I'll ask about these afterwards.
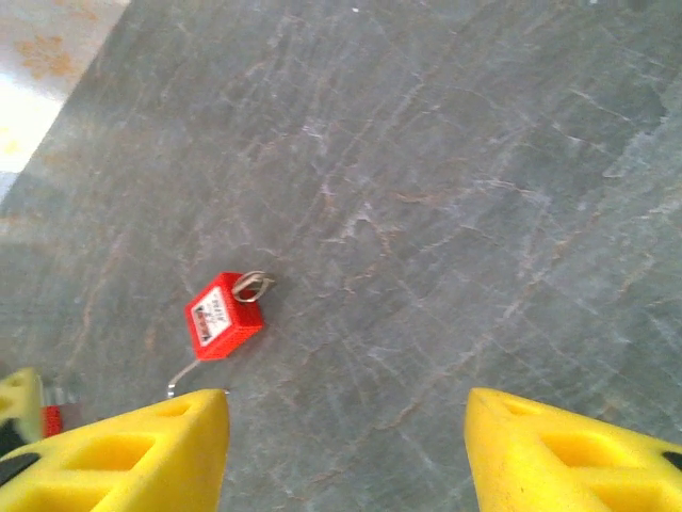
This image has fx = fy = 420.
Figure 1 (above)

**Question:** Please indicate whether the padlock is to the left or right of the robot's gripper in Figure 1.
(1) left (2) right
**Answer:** 1

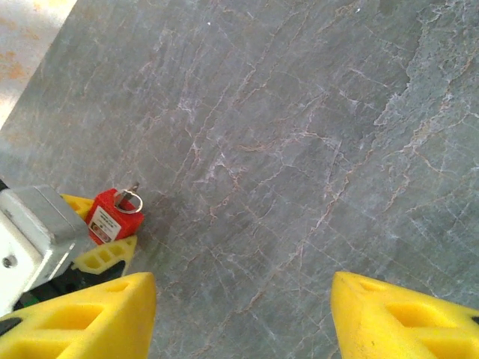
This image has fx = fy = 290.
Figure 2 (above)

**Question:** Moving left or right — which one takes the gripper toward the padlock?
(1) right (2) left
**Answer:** 2

